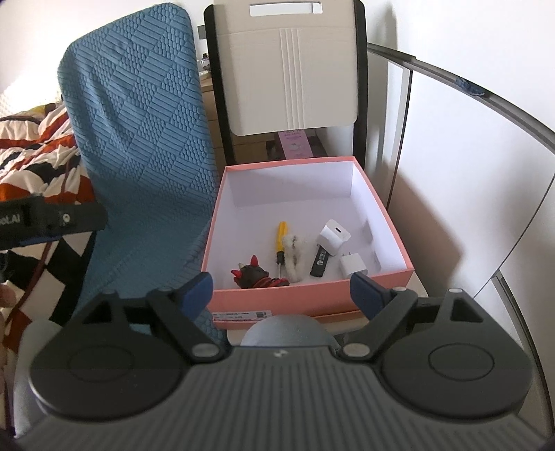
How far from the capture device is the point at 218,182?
1.882 ft

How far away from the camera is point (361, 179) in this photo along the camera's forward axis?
0.52 m

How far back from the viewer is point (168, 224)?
0.61m

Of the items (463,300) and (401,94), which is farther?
(401,94)

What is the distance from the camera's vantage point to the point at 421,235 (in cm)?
53.1

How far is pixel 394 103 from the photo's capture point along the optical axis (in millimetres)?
514

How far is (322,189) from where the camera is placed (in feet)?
1.94

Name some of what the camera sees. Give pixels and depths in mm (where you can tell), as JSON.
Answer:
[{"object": "yellow screwdriver", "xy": [280, 243], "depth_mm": 512}, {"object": "larger white charger", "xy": [334, 236], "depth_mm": 476}, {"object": "smaller white plug", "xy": [354, 265]}, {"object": "black USB stick", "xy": [321, 260], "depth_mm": 466}, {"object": "pink box", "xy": [312, 298], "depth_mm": 339}]

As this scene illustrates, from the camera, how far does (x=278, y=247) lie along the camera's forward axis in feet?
1.66

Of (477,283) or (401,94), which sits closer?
(477,283)

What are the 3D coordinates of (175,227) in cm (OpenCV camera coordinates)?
(-26.2, 2.9, 61.0)

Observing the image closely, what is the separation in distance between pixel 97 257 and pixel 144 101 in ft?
1.33

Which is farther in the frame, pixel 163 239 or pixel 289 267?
pixel 163 239

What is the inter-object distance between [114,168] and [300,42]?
1.577 feet

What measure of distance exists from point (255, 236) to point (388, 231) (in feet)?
0.89

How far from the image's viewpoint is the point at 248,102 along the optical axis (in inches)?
18.67

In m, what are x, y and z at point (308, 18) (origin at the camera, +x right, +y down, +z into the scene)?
(0.052, -0.362, 0.371)

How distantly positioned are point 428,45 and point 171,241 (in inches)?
27.82
